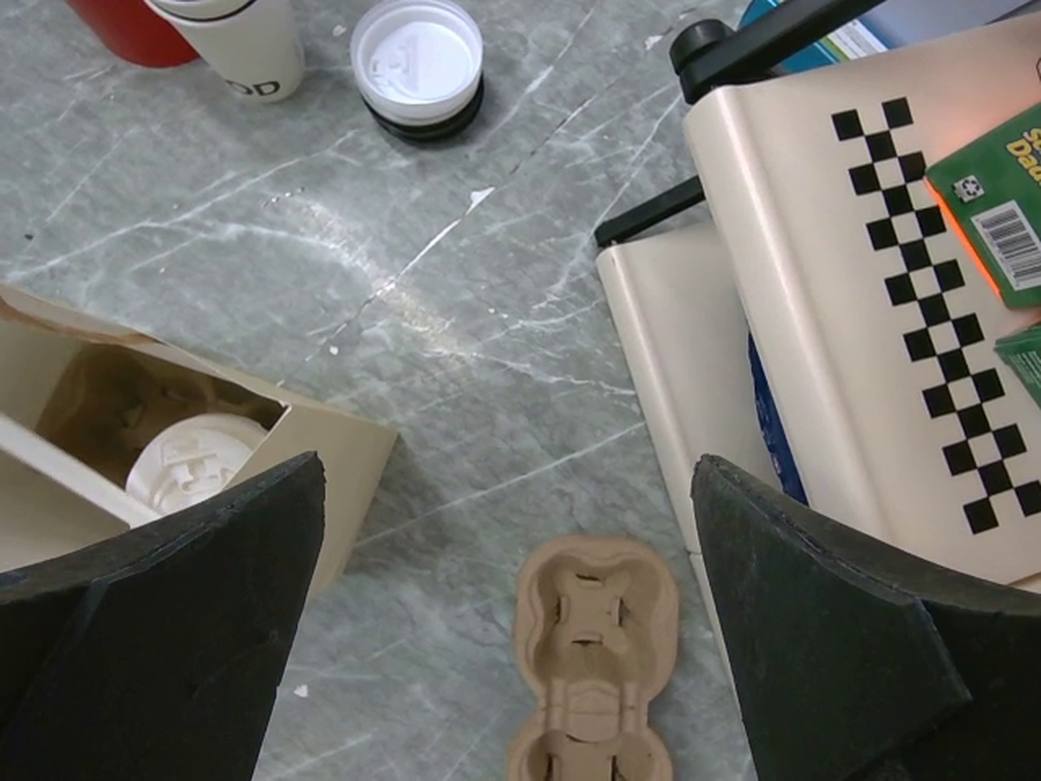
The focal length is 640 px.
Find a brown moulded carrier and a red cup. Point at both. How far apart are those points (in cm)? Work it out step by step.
Brown moulded carrier: at (597, 597), depth ≈ 45.1 cm
Red cup: at (127, 28), depth ≈ 45.2 cm
Gap in the image plane ≈ 52.6 cm
Depth gap = 45.2 − 45.1 = 0.1 cm
Total distance = √(gap in the image plane² + depth gap²) = √(52.6² + 0.1²) = 52.6 cm
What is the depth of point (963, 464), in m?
0.259
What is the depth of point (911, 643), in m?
0.063
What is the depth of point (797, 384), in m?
0.260
